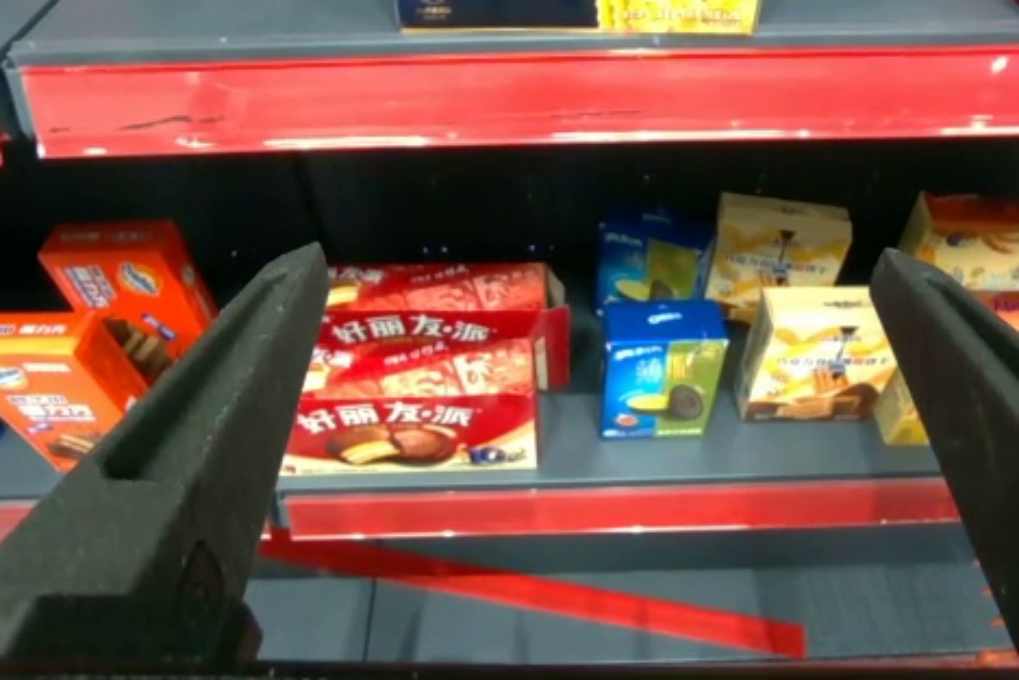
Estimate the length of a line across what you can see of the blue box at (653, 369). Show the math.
Physical span ≈ 9.5 cm
Edges: (607, 369), (720, 369)
Span in the image = 720 - 607 = 113 px
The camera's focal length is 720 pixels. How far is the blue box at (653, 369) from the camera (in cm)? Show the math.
Depth = focal length * physical span / span in the image = 720 * 9.5 / 113 = 60.5 cm
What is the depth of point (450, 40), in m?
0.322
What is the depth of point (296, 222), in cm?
74.5
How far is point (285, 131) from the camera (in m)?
0.325
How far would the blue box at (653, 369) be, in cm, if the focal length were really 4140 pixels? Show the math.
Depth = focal length * physical span / span in the image = 4140 * 9.5 / 113 = 348.1 cm
